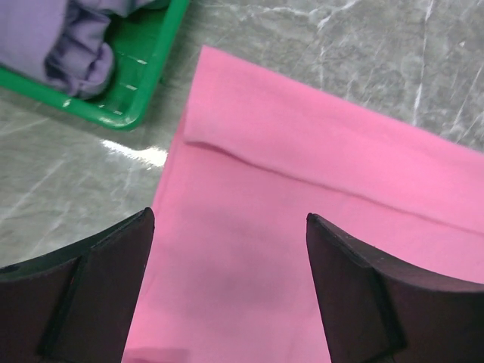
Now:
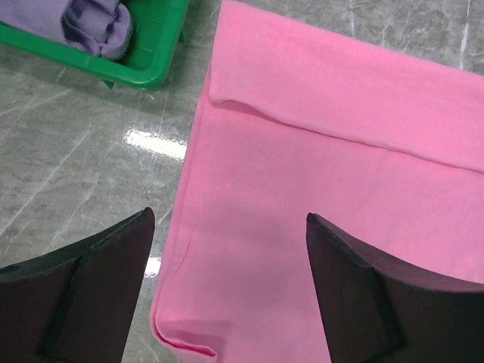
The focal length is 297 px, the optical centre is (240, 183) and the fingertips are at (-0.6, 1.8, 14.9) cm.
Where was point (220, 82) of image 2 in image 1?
[194, 124]
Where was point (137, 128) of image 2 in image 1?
[111, 160]
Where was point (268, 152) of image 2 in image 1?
[237, 191]
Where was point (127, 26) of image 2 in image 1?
[109, 64]
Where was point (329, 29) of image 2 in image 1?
[299, 79]
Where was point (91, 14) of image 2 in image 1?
[74, 53]
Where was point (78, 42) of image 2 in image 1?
[58, 79]
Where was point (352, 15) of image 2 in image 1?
[321, 68]
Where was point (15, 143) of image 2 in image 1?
out of view
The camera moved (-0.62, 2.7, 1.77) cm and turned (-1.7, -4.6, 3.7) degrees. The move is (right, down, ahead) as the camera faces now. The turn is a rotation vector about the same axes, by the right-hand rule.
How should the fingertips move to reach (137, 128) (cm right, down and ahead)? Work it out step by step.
Same point in image 1: (111, 160)
Lens distortion: small
With the camera's turn undone = (111, 160) rotated by (1.7, 4.6, -3.7) degrees = (137, 159)
Shift in y = 159 - 128 = 31 px
Pixels from centre = 159 - 183 = -24 px
Depth = (focal length · move down - pixels from centre · move ahead) / shift = (297 · 2.7 - (-24) · 1.77) / 31 = (801.9 - (-42.48)) / 31 = 844.38 / 31 = 27.2 cm
Right of the camera = (x - centre x) · depth / focal length = (137 - 240) · 27.2 / 297 = -9.4 cm
Down from the camera = (y - centre y) · depth / focal length = (128 - 183) · 27.2 / 297 = -5.0 cm
From the fingertips = (right, down, depth) - fingertips = (-9.4, -5.0, 27.2) - (-0.6, 1.8, 14.9) = (-8.8, -6.8, 12.3) cm
Would the fingertips close on that exact spot? no
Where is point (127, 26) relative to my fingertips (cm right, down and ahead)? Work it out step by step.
Same point in image 1: (109, 64)
Lens distortion: small
With the camera's turn undone = (109, 64) rotated by (1.7, 4.6, -3.7) degrees = (128, 66)
Shift in y = 66 - 26 = 40 px
Pixels from centre = 66 - 183 = -117 px
Depth = (focal length · move down - pixels from centre · move ahead) / shift = (297 · 2.7 - (-117) · 1.77) / 40 = (801.9 - (-207.09)) / 40 = 1008.99 / 40 = 25.2 cm
Right of the camera ≈ -9.8 cm
Down from the camera ≈ -13.5 cm
From the fingertips = (right, down, depth) - fingertips = (-9.8, -13.5, 25.2) - (-0.6, 1.8, 14.9) = (-9.2, -15.3, 10.3) cm
Would the fingertips close on that exact spot? no
